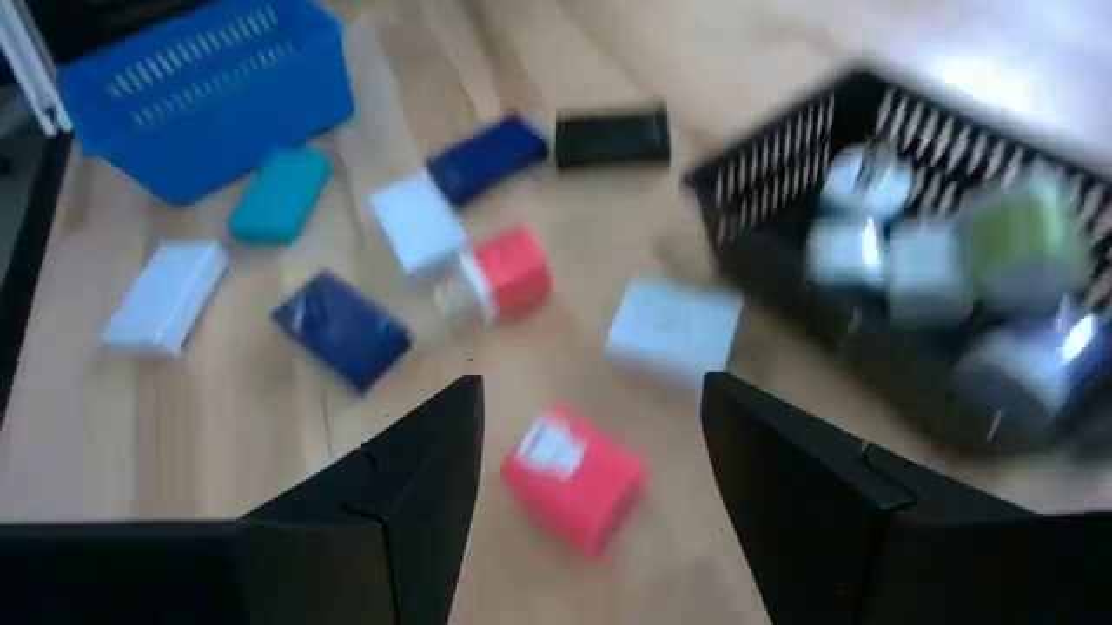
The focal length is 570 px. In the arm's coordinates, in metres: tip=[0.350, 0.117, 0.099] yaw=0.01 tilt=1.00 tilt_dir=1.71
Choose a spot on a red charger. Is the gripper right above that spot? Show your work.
Red charger: at (574, 476)
Spot straight below the gripper: (649, 547)
Gap right in the image ≈ -0.021 m
Gap up in the image ≈ 0.015 m
Image right, in the arm's axes = (cos(yaw), sin(yaw)) = (cos(0.01), sin(0.01)) = (1.000, 0.010)
Image up, in the arm's axes = (-sin(yaw), cos(yaw)) = (-0.010, 1.000)
Move = gap right × image right + gap up × image up = -0.021 × (1.000, 0.010) + 0.015 × (-0.010, 1.000) = (-0.021, 0.015) m
New position = tip + move = (0.350, 0.117) + (-0.021, 0.015) = (0.329, 0.132) m
Distance to move = √((-0.021)² + 0.015²) = 0.026 m
Lined up (within 0.02 m)? 0.026 ≥ 0.02, so no
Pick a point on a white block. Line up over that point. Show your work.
White block: at (148, 328)
Spot straight below the gripper: (649, 547)
Gap right in the image ≈ -0.225 m
Gap up in the image ≈ 0.100 m
Image right, in the arm's axes = (cos(yaw), sin(yaw)) = (cos(0.01), sin(0.01)) = (1.000, 0.010)
Image up, in the arm's axes = (-sin(yaw), cos(yaw)) = (-0.010, 1.000)
Move = gap right × image right + gap up × image up = -0.225 × (1.000, 0.010) + 0.100 × (-0.010, 1.000) = (-0.226, 0.098) m
New position = tip + move = (0.350, 0.117) + (-0.226, 0.098) = (0.124, 0.215) m
Distance to move = √((-0.226)² + 0.098²) = 0.246 m
Lined up before the move (within 0.02 m)? 0.246 ≥ 0.02, so no
